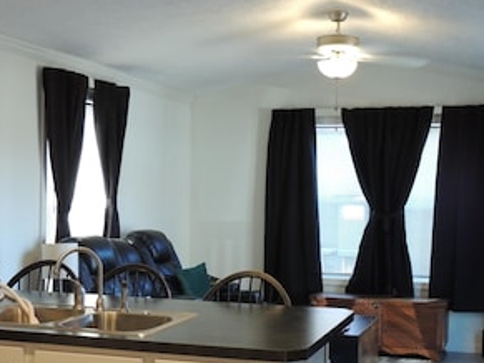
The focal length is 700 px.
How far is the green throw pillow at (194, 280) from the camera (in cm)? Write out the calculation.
Edges: (199, 263), (199, 298)
True span: about 29.0 cm
Span in pixels = 298 - 263 = 35 px
Depth = focal length * true span / span in pixels = 700 * 29.0 / 35 = 580.0 cm
